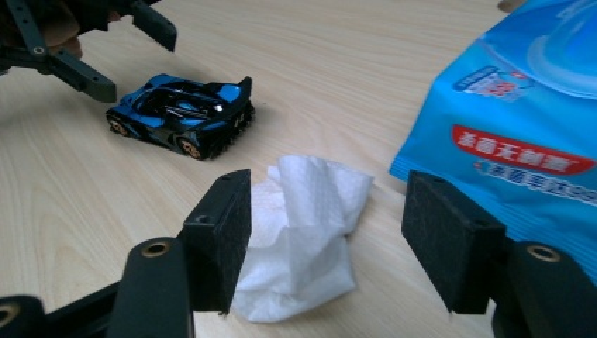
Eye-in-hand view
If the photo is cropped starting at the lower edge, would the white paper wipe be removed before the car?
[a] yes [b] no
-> [a] yes
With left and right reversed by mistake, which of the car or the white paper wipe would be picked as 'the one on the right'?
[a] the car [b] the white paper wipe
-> [a] the car
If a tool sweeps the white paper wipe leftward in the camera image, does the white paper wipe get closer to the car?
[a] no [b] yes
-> [b] yes
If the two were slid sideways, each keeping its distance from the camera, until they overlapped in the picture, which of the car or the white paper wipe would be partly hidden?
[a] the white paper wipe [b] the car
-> [b] the car
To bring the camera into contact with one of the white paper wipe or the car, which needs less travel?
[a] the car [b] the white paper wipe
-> [b] the white paper wipe
